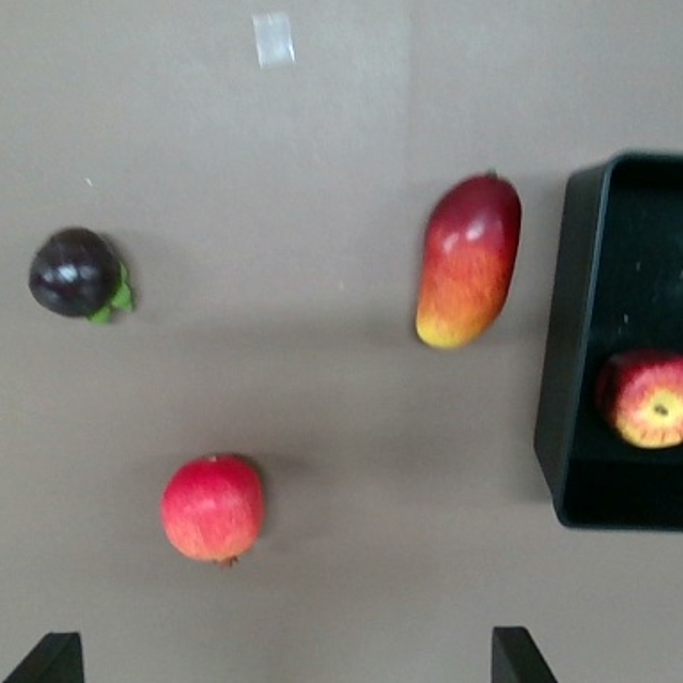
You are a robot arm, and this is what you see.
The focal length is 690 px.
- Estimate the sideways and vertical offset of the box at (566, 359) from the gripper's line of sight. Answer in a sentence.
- The sideways and vertical offset from the gripper's axis to the box is 16.3 cm right and 5.3 cm up.
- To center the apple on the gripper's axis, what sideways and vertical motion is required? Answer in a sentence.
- Aiming the tool tip at the apple without moving forward requires 22.6 cm right and 2.7 cm up.
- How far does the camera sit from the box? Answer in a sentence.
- The depth of the box is 45.8 cm.
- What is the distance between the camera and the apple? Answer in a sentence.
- Seen from the camera, the apple lies at a depth of 46.8 cm.
